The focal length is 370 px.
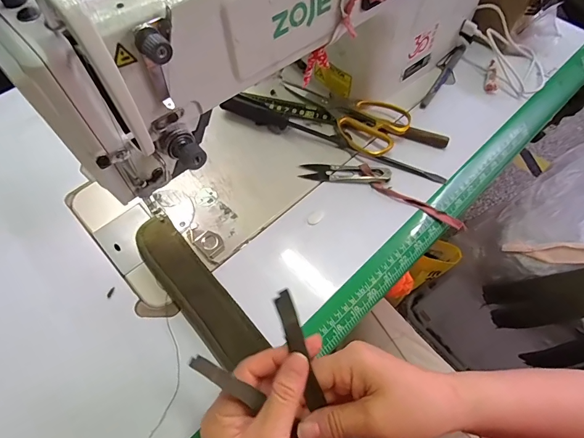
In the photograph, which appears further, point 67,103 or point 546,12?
point 546,12

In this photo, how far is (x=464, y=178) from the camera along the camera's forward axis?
42.0 centimetres

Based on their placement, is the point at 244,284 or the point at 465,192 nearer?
the point at 244,284

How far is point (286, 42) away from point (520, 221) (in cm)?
59.0

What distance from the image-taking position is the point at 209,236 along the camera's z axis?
382 mm

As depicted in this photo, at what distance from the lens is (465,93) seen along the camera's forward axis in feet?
1.63

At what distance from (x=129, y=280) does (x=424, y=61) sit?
439mm

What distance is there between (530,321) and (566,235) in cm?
17.2

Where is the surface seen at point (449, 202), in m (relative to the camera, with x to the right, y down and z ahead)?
(0.177, -0.018, 0.412)

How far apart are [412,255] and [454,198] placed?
0.09m

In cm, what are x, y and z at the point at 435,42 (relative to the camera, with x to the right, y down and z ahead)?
(18.1, -22.3, 46.3)

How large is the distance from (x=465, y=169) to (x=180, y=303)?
0.34m

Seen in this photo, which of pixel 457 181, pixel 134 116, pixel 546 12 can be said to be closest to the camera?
pixel 134 116

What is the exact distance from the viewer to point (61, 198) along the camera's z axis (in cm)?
41.4

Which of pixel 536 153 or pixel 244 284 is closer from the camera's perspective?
pixel 244 284

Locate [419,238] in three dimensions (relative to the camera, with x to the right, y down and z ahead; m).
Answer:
(0.138, 0.021, 0.395)

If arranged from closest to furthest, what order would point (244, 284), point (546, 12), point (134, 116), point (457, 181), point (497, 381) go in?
point (134, 116) → point (497, 381) → point (244, 284) → point (457, 181) → point (546, 12)

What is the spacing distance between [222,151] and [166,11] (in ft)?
0.75

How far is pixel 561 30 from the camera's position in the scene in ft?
1.78

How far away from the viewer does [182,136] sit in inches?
11.37

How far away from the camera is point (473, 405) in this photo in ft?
0.81

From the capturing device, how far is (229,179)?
423mm

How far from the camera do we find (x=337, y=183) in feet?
1.36
